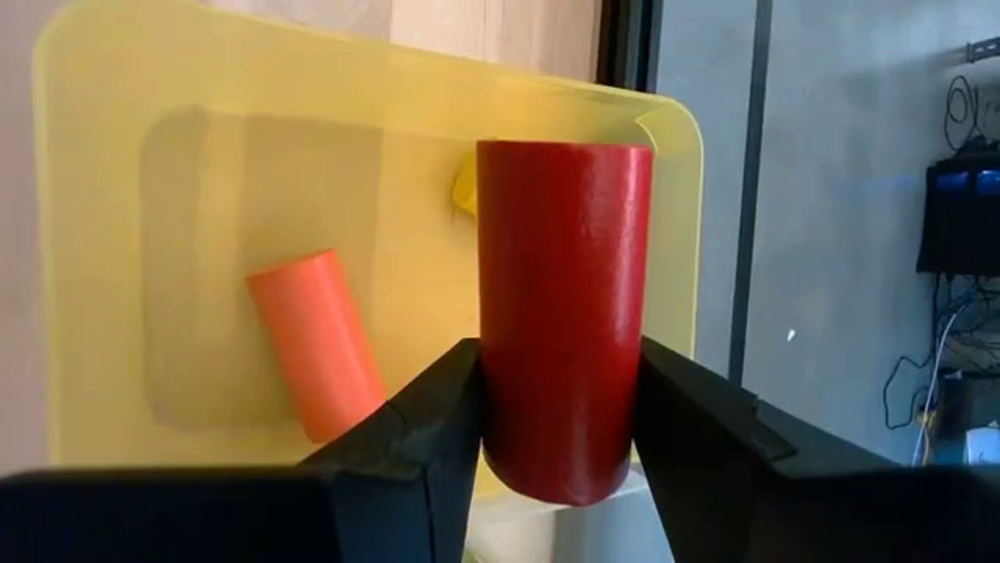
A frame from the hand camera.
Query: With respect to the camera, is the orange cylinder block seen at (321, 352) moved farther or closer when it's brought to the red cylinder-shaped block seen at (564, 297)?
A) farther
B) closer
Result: B) closer
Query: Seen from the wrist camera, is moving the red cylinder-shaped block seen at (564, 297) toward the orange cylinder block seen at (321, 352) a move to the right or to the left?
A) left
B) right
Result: A) left
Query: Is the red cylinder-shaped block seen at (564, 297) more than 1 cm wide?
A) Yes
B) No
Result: A) Yes
